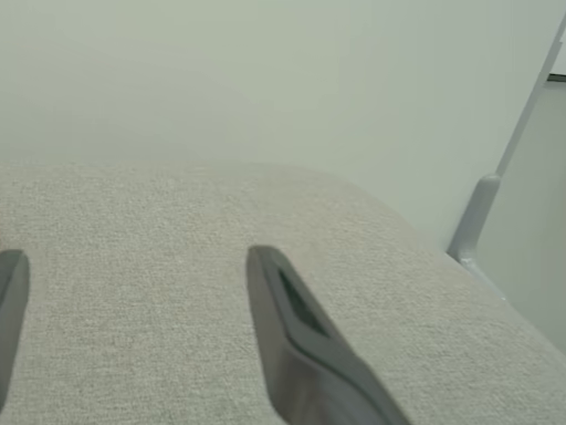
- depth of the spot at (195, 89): 79.8 centimeters
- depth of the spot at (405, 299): 40.2 centimeters
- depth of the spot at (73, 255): 33.4 centimeters
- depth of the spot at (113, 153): 78.4 centimeters
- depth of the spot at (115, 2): 69.5 centimeters
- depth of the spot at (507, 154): 107.4 centimeters
